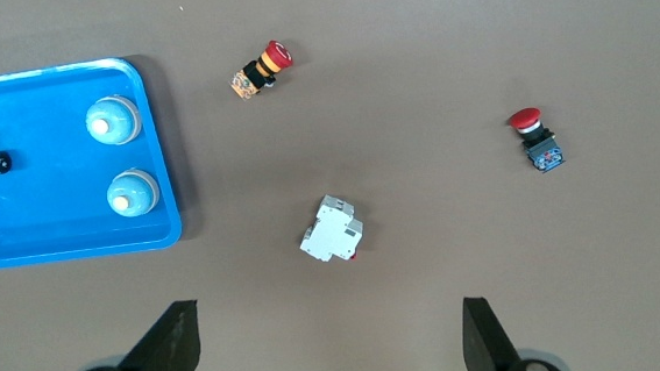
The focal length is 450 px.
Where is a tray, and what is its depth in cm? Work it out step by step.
Position in the image: (48, 212)
Endpoints: (61, 66), (84, 257)
Apparent span = √((84 − 61)² + (257 − 66)²) = 192 px
Actual span ≈ 26.7 cm
Distance = focal length × actual span ÷ apparent span = 450 × 26.7 ÷ 192 = 62.6 cm
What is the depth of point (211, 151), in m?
0.61
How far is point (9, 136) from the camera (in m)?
0.62
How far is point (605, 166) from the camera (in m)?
0.59
